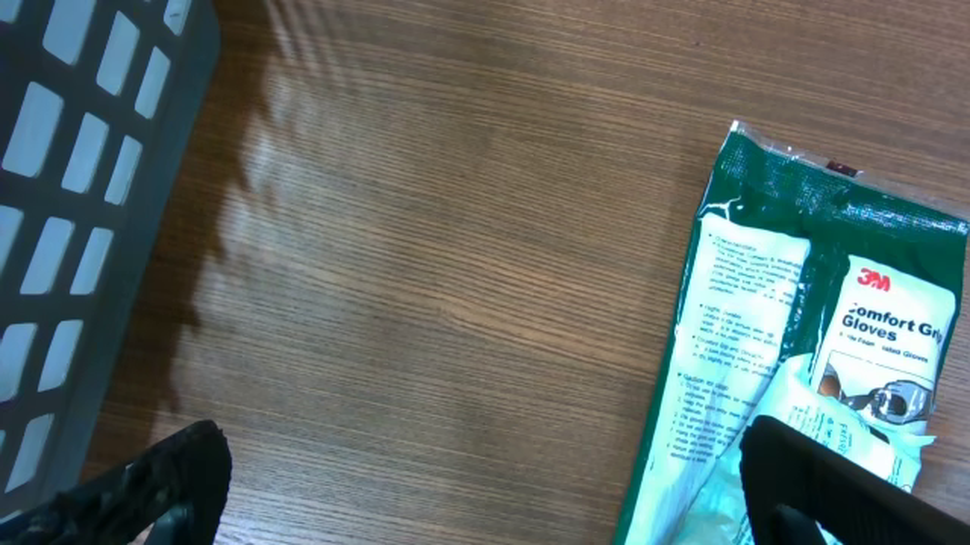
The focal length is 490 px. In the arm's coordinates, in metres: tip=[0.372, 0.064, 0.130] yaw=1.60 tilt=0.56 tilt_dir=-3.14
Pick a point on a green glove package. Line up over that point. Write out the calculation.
Green glove package: pixel (823, 280)
Where the gripper would land: (480, 374)
Gap right in the image ≈ 0.162 m
Gap up in the image ≈ 0.045 m
Image right, in the arm's axes = (cos(yaw), sin(yaw)) = (cos(1.60), sin(1.60)) = (-0.029, 1.000)
Image up, in the arm's axes = (-sin(yaw), cos(yaw)) = (-1.000, -0.029)
Move = gap right × image right + gap up × image up = 0.162 × (-0.029, 1.000) + 0.045 × (-1.000, -0.029) = (-0.050, 0.161) m
Target = tip + move = (0.372, 0.064) + (-0.050, 0.161) = (0.322, 0.225) m
Distance to move = √((-0.050)² + 0.161²) = 0.169 m
Lined up before moving (within 0.02 m)? 0.169 ≥ 0.02, so no
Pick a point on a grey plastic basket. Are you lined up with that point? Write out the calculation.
Grey plastic basket: pixel (106, 59)
Where the gripper would land: (480, 374)
Gap right in the image ≈ -0.128 m
Gap up in the image ≈ 0.112 m
Image right, in the arm's axes = (cos(yaw), sin(yaw)) = (cos(1.60), sin(1.60)) = (-0.029, 1.000)
Image up, in the arm's axes = (-sin(yaw), cos(yaw)) = (-1.000, -0.029)
Move = gap right × image right + gap up × image up = -0.128 × (-0.029, 1.000) + 0.112 × (-1.000, -0.029) = (-0.108, -0.131) m
Target = tip + move = (0.372, 0.064) + (-0.108, -0.131) = (0.264, -0.067) m
Distance to move = √((-0.108)² + (-0.131)²) = 0.170 m
Lined up (within 0.02 m)? 0.170 ≥ 0.02, so no
